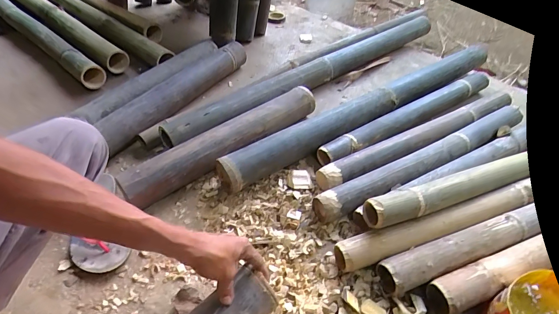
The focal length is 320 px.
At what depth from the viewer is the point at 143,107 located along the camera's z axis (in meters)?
0.75

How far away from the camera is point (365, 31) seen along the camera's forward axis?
94.9cm

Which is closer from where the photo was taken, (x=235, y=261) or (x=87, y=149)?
(x=235, y=261)

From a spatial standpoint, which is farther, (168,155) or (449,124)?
(449,124)

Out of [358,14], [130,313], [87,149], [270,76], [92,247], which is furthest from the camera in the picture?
[358,14]

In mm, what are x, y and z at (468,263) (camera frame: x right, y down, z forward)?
(322, 180, 545)

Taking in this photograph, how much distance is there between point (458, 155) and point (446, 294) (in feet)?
1.05

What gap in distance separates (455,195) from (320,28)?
70.3 cm

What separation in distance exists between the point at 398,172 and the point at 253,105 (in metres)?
0.35

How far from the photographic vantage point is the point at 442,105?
31.44 inches

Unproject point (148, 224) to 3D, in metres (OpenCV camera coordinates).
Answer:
(-0.143, 0.074, 0.349)

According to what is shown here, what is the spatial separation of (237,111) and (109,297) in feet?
1.46

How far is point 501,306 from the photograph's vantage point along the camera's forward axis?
46.9cm

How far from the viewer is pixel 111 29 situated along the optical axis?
42.03 inches

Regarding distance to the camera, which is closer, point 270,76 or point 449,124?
point 449,124

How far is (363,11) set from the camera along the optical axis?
4.531 feet

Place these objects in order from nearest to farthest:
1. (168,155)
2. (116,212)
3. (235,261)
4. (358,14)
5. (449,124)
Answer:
1. (116,212)
2. (235,261)
3. (168,155)
4. (449,124)
5. (358,14)

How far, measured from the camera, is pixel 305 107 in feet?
2.55

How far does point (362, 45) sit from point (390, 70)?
0.387 feet

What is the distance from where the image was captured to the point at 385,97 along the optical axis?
77.3cm

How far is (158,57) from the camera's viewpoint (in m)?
0.92

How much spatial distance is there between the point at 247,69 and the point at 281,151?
1.472 feet

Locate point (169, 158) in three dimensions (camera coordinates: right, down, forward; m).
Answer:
(-0.223, 0.002, 0.652)
